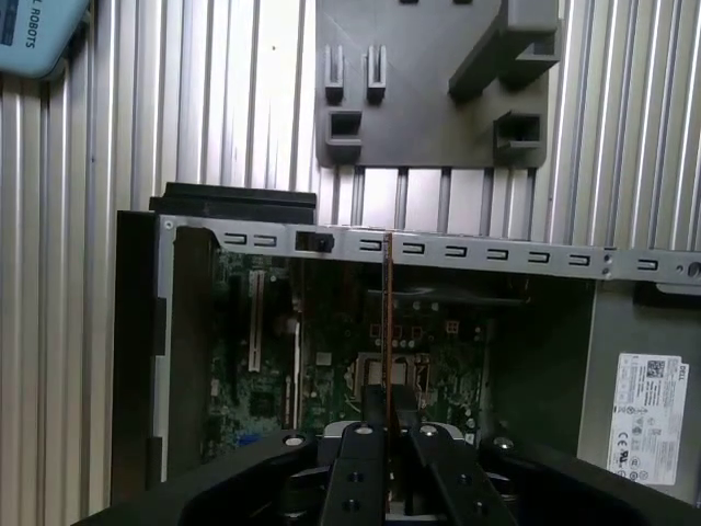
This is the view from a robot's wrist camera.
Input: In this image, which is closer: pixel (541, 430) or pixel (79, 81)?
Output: Pixel (541, 430).
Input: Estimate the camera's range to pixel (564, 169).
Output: About 39.2 cm.
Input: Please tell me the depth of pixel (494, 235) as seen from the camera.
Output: About 39.4 cm.
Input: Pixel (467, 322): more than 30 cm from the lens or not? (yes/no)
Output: Yes.
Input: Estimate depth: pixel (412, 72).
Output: About 37.5 cm.
